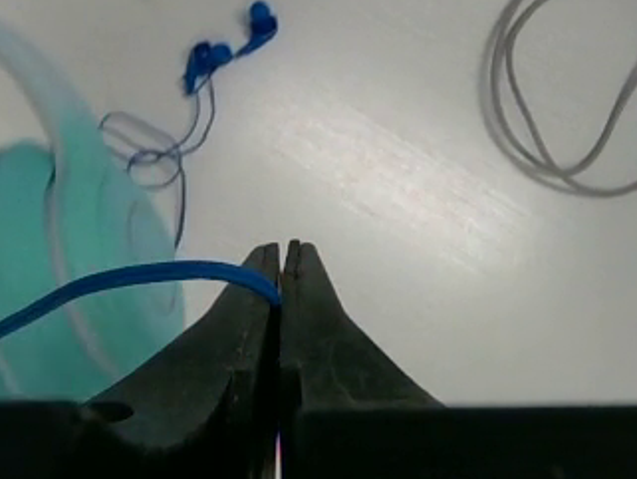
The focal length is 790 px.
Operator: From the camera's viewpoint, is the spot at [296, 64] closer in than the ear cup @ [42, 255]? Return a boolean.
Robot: false
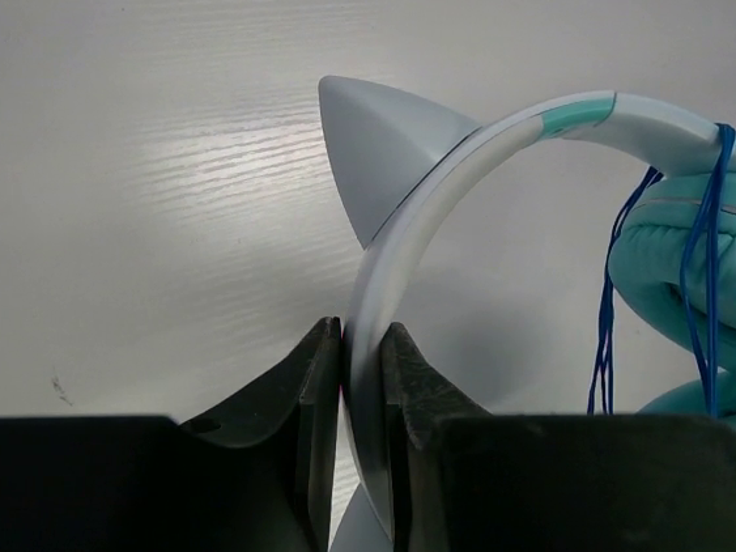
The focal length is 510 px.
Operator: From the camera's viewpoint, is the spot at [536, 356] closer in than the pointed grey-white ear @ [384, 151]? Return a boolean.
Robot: false
